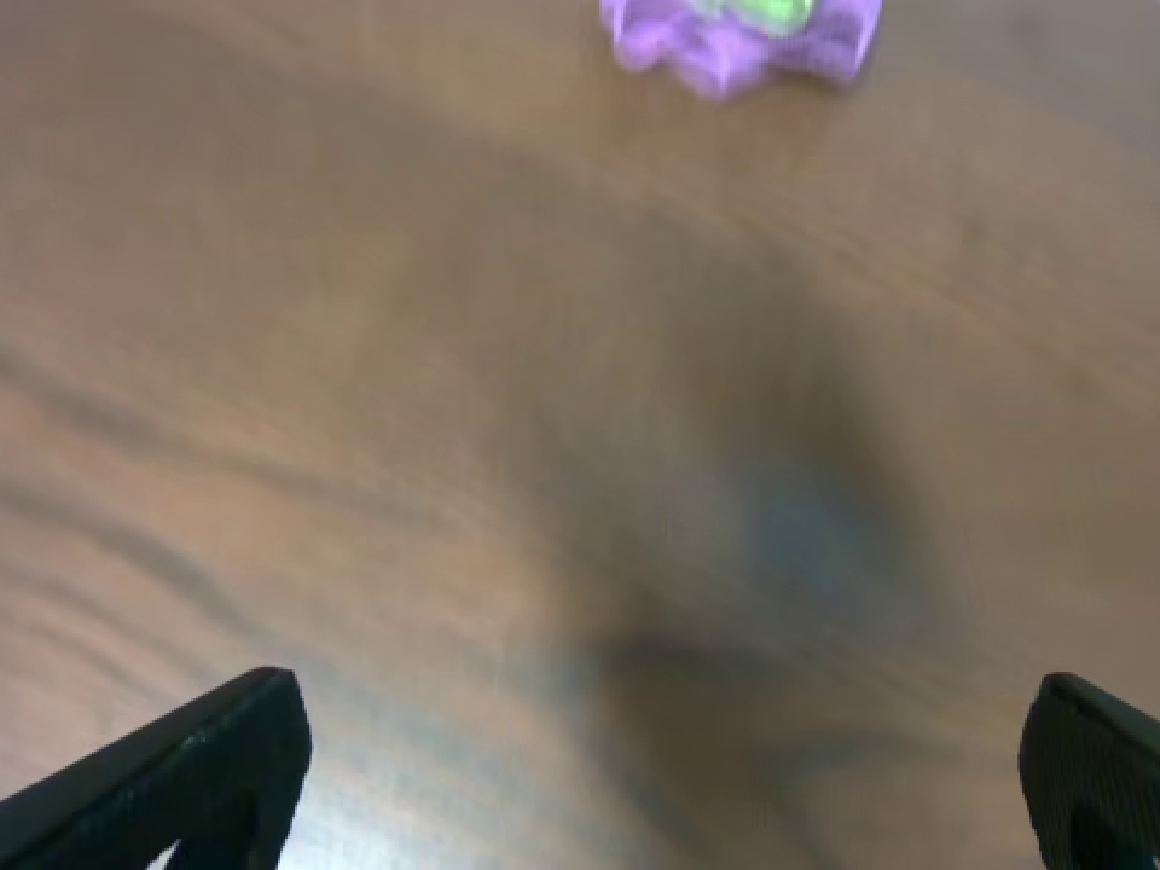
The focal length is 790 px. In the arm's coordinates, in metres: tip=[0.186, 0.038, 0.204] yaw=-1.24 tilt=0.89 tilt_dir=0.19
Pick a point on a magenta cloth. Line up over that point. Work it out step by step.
Magenta cloth: pixel (718, 51)
Going straight down, the gripper lands at: (554, 764)
Gap right in the image ≈ 0.062 m
Gap up in the image ≈ 0.340 m
Image right, in the arm's axes = (cos(yaw), sin(yaw)) = (cos(-1.24), sin(-1.24)) = (0.325, -0.946)
Image up, in the arm's axes = (-sin(yaw), cos(yaw)) = (0.946, 0.325)
Move = gap right × image right + gap up × image up = 0.062 × (0.325, -0.946) + 0.340 × (0.946, 0.325) = (0.342, 0.052) m
New position = tip + move = (0.186, 0.038) + (0.342, 0.052) = (0.528, 0.090) m
Length of the move = √(0.342² + 0.052²) = 0.346 m
Lined up to begin with (within 0.02 m)? 0.346 ≥ 0.02, so no
